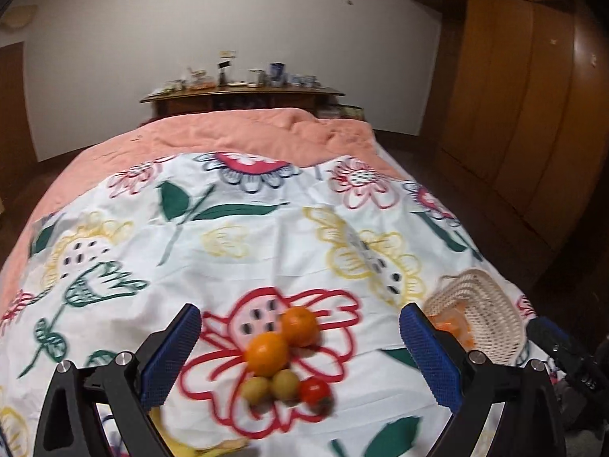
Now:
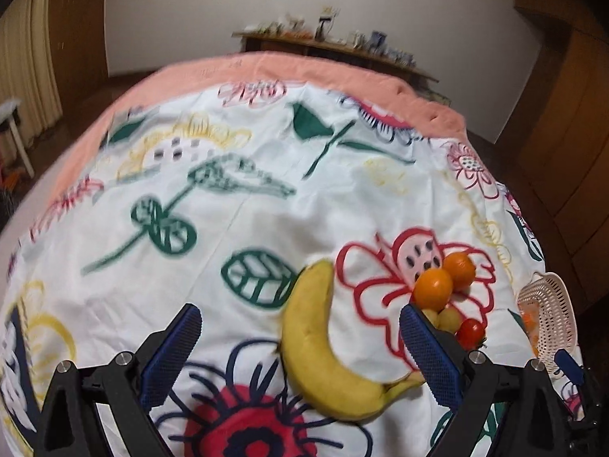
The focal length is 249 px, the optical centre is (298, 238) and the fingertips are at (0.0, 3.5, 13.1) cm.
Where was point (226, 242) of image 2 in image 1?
[83, 348]
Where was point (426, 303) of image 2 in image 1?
[254, 371]
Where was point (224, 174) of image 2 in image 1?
[87, 287]
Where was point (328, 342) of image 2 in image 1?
[160, 417]
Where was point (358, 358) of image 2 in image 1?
[184, 428]
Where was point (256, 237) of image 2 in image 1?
[101, 341]
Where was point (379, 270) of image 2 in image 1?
[206, 347]
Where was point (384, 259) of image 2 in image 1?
[209, 336]
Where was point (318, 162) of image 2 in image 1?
[173, 245]
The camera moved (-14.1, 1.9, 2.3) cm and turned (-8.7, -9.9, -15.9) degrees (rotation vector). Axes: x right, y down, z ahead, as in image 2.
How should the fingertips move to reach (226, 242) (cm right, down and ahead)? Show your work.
In image 1: (83, 348)
Lens distortion: too large to triangulate
Depth ≈ 17.2 cm
Right of the camera = (x − centre x) × depth ÷ focal length = (226 − 298) × 17.2 ÷ 249 = -5.0 cm
Down from the camera = (y − centre y) × depth ÷ focal length = (242 − 238) × 17.2 ÷ 249 = 0.3 cm
From the fingertips = (right, down, depth) − fingertips = (-5.0, 0.3, 17.2) − (0.0, 3.5, 13.1) = (-5.0, -3.2, 4.1) cm
Between the fingers? no
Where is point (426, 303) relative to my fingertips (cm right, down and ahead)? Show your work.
In image 1: (254, 371)
Lens distortion: too large to triangulate
Depth ≈ 19.1 cm
Right of the camera ≈ 11.2 cm
Down from the camera ≈ 5.7 cm
From the fingertips = (right, down, depth) − fingertips = (11.2, 5.7, 19.1) − (0.0, 3.5, 13.1) = (11.2, 2.2, 6.0) cm
Between the fingers? no
